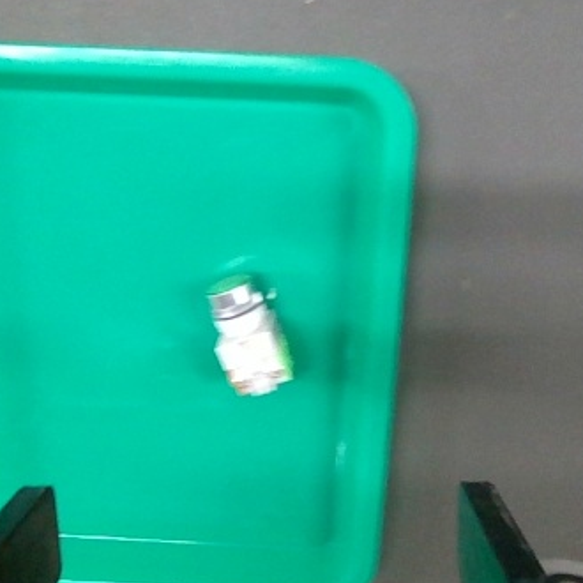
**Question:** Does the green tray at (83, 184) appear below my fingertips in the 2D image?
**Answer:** no

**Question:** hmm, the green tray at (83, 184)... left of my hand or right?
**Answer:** left

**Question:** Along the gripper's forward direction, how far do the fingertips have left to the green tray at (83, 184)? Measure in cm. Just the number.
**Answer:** 22.1

